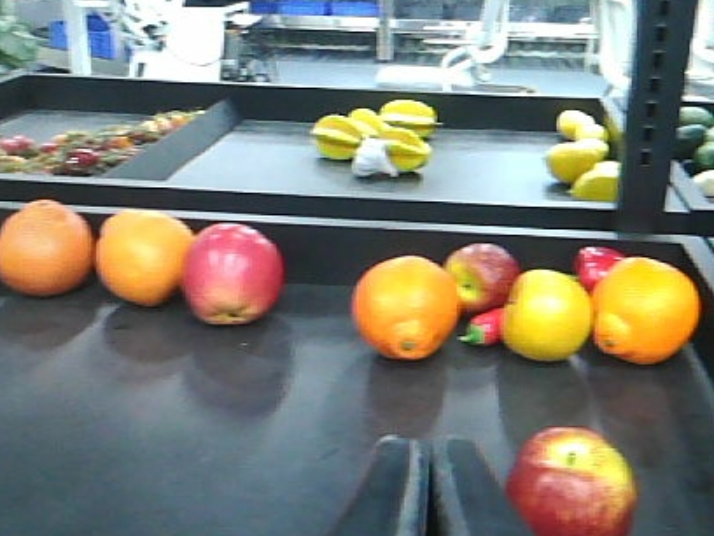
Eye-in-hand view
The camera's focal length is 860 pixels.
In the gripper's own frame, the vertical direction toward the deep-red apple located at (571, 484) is down.
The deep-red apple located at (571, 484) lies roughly 38 centimeters from the fingertips.
